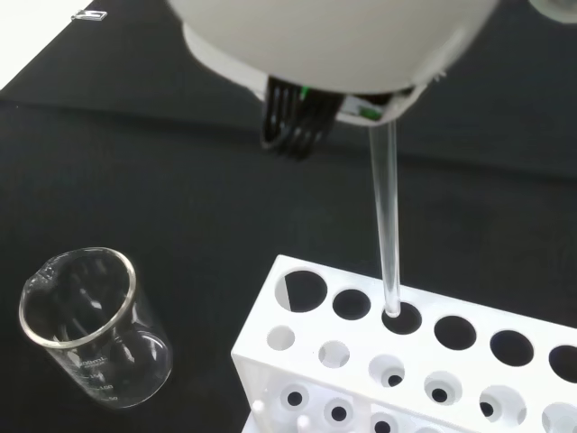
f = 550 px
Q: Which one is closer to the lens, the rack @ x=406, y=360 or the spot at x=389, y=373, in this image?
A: The nearer one is the rack @ x=406, y=360.
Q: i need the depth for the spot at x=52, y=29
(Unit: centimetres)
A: Approximately 73.6 centimetres.
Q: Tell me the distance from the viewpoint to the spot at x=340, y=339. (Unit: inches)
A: I'd say 11.9 inches.
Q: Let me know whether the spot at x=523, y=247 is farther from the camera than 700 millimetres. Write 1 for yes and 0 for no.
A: 0
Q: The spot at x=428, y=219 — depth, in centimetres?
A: Its depth is about 46.5 centimetres.
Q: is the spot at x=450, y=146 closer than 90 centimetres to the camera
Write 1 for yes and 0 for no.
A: 1
